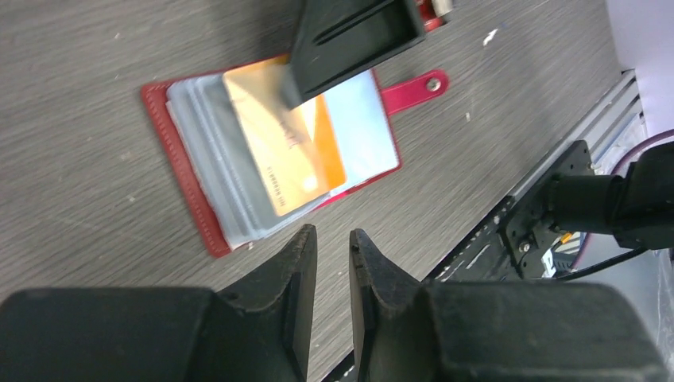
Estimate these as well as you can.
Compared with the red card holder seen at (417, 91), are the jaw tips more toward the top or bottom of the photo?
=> Bottom
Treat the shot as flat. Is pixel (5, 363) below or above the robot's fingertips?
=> Below
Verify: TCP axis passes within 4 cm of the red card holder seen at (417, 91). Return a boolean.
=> False
